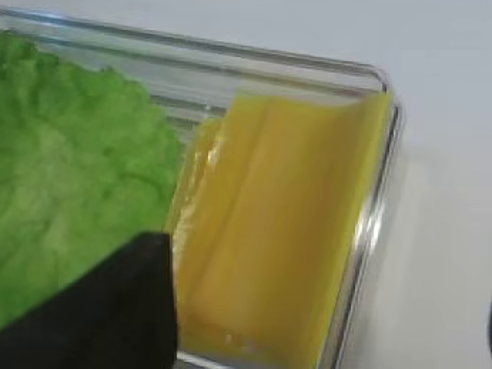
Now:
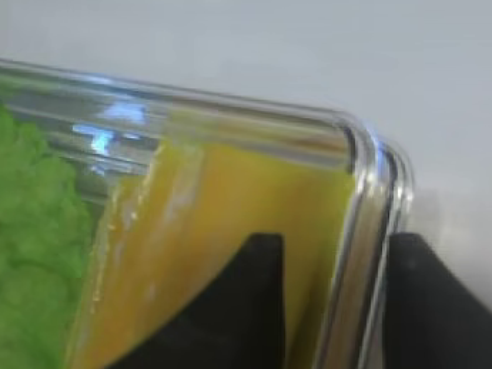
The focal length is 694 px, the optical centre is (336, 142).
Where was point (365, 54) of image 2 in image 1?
[364, 55]
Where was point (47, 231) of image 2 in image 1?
[146, 155]
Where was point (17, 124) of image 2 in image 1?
[124, 83]
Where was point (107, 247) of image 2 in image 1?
[195, 163]
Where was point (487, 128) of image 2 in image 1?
[442, 104]
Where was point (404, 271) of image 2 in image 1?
on the gripper
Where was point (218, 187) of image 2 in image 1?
[279, 124]
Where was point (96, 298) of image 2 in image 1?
[187, 195]
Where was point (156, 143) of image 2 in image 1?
[228, 99]
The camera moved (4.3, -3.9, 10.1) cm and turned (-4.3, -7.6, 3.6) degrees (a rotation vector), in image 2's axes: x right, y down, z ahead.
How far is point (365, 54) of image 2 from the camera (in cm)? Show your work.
Match in image 1: (364, 55)
Lens distortion: small
Corrected for the turn = (364, 55) rotated by (4.3, 7.6, -3.6) degrees = (451, -5)
Disparity in x = 451 - 365 = 86 px
Pixels from centre = 451 - 336 = 115 px
Depth = (focal length × move right - pixels from centre × move ahead) / disparity = (694 × 4.3 - 115 × 10.1) / 86 = (2984.2 - 1161.5) / 86 = 1822.7 / 86 = 21.2 cm
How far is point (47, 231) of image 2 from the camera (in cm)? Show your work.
Match in image 1: (146, 155)
Lens distortion: small
Corrected for the turn = (146, 155) rotated by (4.3, 7.6, -3.6) degrees = (241, 112)
Disparity in x = 241 - 47 = 194 px
Pixels from centre = 241 - 336 = -95 px
Depth = (focal length × move right - pixels from centre × move ahead) / disparity = (694 × 4.3 - (-95) × 10.1) / 194 = (2984.2 - (-959.5)) / 194 = 3943.7 / 194 = 20.3 cm
